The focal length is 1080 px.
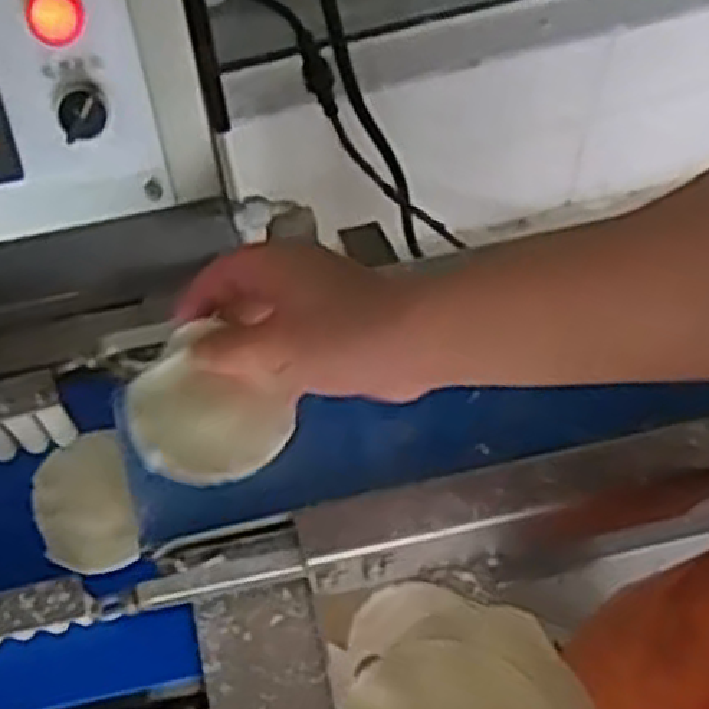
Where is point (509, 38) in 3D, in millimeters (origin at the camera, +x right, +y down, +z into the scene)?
(166, -336, 1193)

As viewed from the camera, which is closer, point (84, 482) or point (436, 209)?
point (84, 482)

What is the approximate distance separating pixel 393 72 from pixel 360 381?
0.748 m

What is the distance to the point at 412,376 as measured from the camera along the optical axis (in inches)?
20.29

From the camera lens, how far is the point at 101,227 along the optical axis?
613 mm

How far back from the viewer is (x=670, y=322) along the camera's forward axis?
0.445 meters

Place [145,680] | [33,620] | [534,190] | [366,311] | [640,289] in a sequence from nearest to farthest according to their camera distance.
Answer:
[640,289]
[366,311]
[33,620]
[145,680]
[534,190]

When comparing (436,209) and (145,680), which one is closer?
(145,680)

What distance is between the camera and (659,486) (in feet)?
2.003

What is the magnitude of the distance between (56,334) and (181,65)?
0.211 m

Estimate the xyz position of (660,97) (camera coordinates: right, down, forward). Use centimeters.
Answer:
(36.2, -30.1, 131.0)

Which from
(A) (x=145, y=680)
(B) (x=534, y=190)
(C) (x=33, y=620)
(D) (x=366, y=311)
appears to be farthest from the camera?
(B) (x=534, y=190)

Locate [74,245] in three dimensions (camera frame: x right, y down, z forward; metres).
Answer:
(-0.160, -0.061, 0.621)

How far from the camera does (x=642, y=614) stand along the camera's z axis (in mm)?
671

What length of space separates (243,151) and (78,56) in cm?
65.2

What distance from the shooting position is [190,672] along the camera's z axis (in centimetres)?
61.4

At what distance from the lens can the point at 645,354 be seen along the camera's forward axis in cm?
46.2

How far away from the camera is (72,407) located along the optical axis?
659 mm

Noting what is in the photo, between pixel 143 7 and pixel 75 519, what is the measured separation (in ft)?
0.959

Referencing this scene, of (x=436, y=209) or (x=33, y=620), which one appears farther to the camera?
(x=436, y=209)

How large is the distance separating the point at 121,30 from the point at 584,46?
75.7 cm

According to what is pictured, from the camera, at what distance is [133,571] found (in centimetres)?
61.7

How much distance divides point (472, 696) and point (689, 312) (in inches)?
6.94
